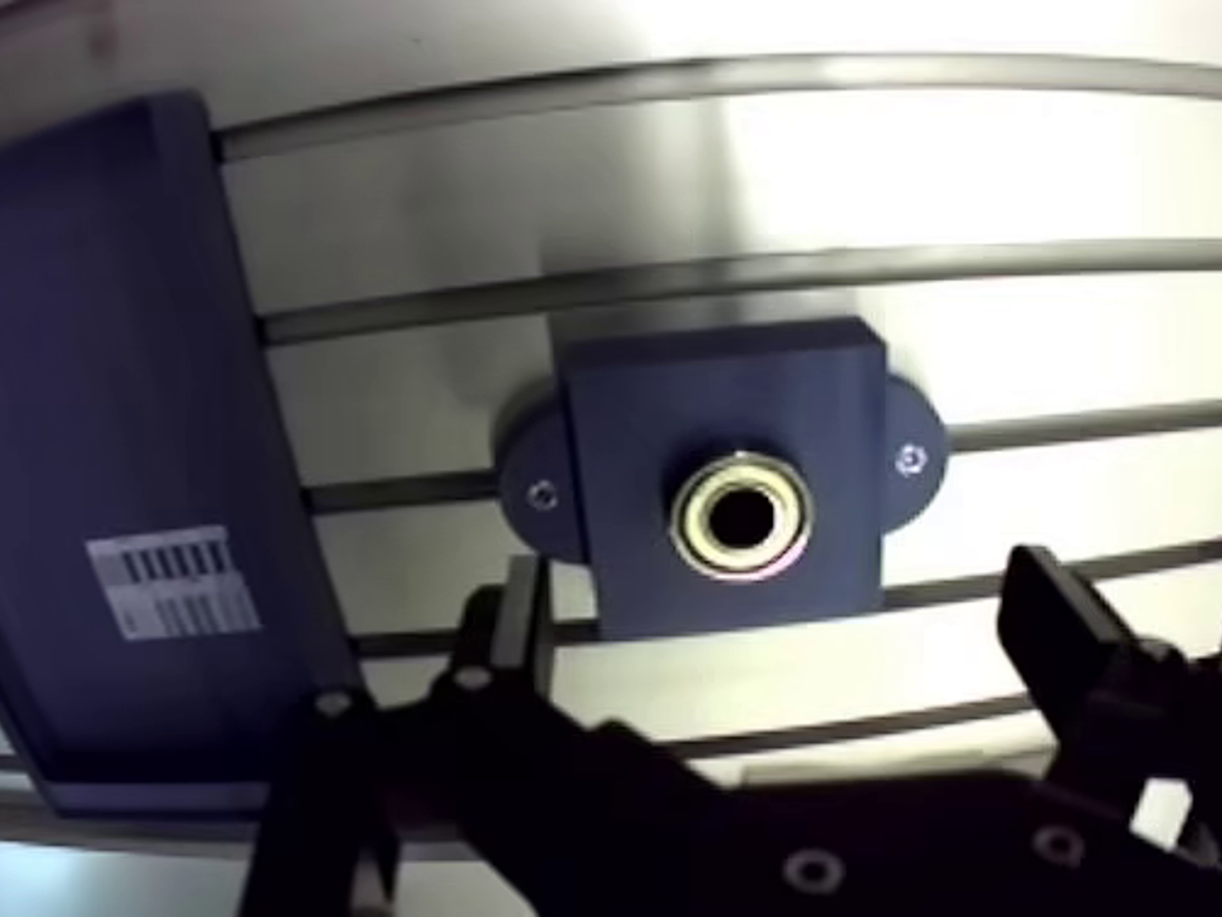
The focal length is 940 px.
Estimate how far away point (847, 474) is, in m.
0.222
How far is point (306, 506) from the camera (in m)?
0.252
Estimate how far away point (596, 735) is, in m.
0.106
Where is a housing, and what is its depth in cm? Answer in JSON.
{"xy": [637, 464], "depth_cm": 22.0}
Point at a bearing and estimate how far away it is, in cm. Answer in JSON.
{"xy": [740, 523], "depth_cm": 22.5}
